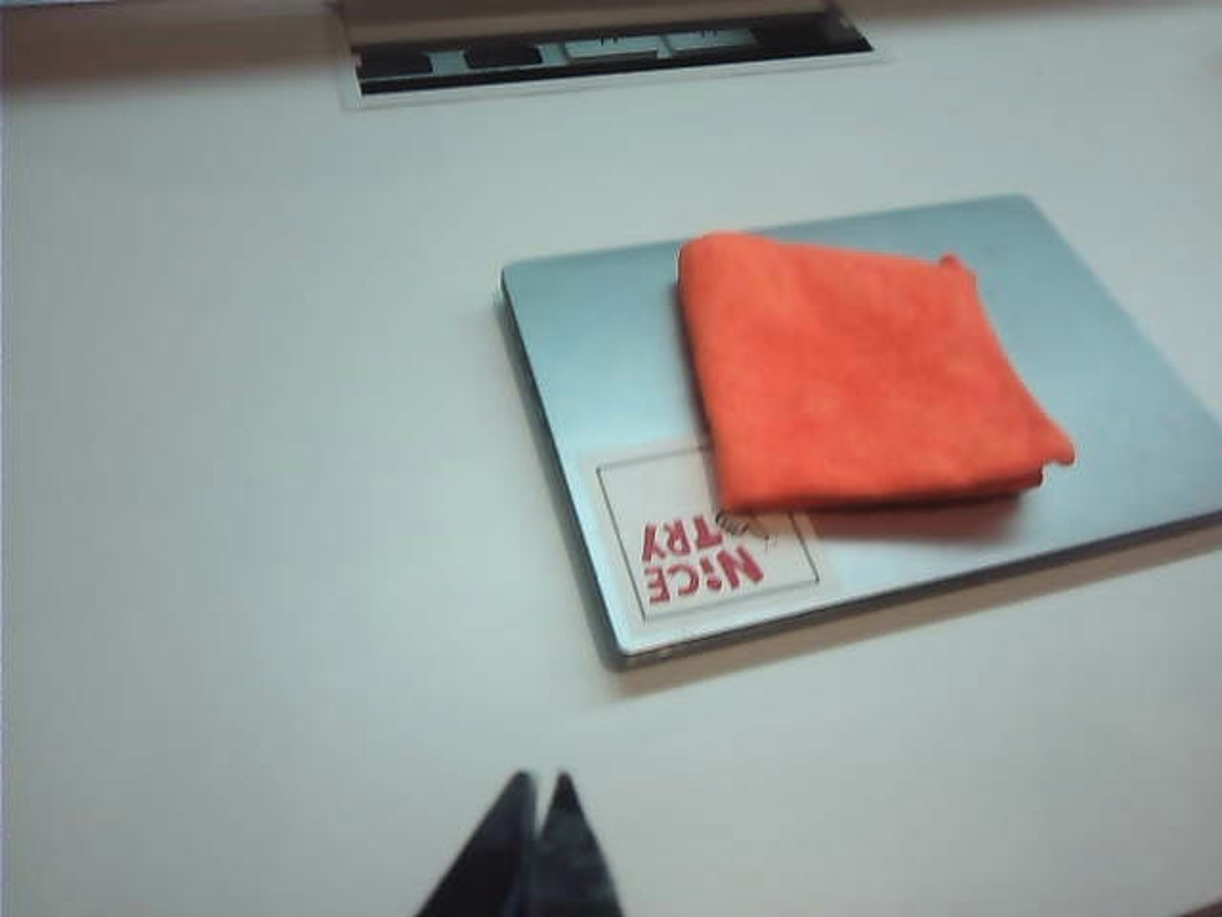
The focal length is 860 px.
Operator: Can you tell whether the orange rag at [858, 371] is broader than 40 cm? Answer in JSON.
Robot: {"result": false}
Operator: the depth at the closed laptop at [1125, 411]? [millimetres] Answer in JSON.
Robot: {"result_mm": 430}
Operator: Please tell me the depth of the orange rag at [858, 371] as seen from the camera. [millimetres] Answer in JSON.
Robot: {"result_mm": 407}
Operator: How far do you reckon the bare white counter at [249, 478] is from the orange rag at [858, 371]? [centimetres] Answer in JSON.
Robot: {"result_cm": 28.2}
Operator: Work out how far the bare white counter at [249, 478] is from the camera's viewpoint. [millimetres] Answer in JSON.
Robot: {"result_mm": 387}
